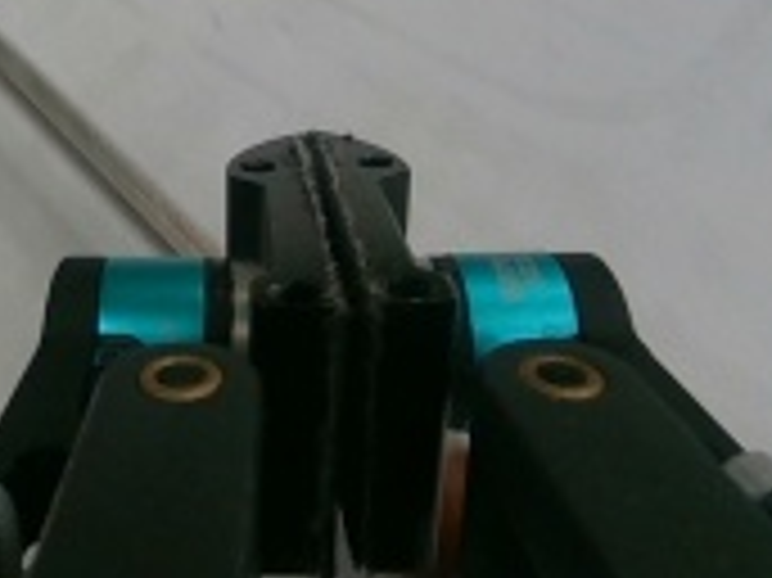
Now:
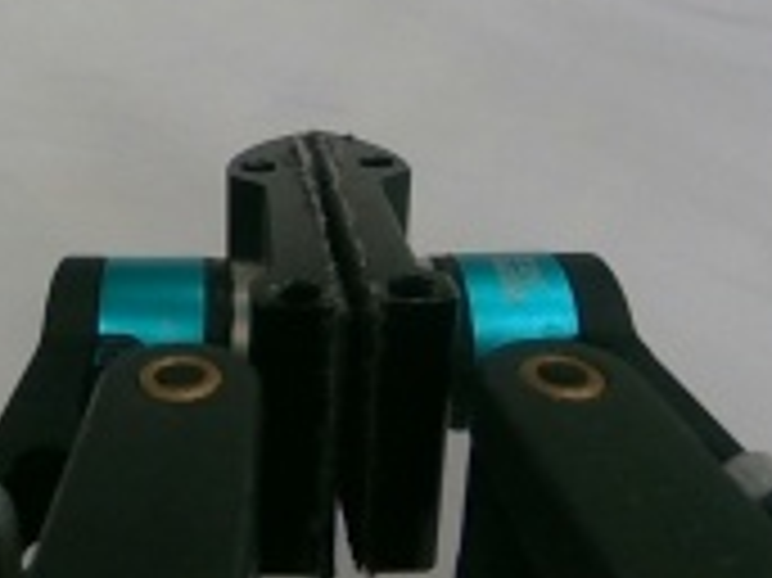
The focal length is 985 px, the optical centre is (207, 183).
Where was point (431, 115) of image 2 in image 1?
hidden
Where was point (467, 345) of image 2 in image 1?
on the gripper
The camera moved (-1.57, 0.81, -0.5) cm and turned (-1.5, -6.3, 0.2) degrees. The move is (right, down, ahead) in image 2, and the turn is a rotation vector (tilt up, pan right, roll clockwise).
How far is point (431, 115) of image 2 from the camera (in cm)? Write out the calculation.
Match in image 1: hidden, so can't triangulate
Estimated depth ≈ 16.8 cm
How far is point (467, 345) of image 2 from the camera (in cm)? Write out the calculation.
Match in image 1: it moves with the camera, so can't triangulate
Estimated depth ≈ 8.1 cm
